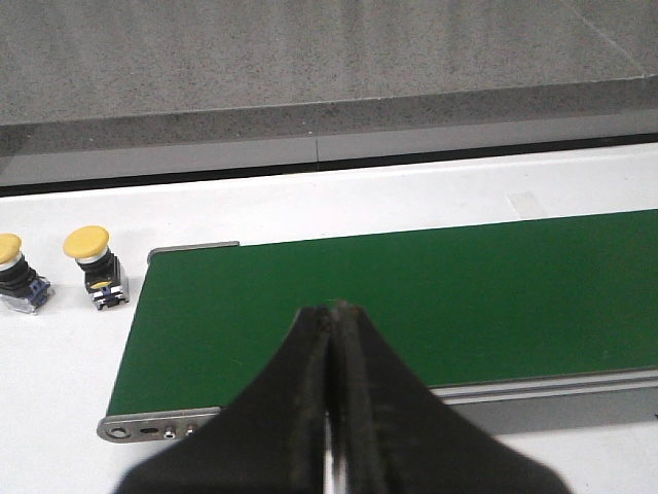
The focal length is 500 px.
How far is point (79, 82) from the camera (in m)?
0.626
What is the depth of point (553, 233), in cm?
42.5
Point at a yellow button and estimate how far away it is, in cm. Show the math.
Pixel: (87, 241)
Edges: (65, 241), (107, 241)
Size in pixels = 107 - 65 = 42 px
True size ≈ 3.6 cm
Depth = focal length · true size / size in pixels = 500 · 3.6 / 42 = 42.9 cm
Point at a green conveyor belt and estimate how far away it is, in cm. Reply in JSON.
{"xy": [545, 297], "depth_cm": 37.5}
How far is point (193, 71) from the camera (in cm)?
63.8
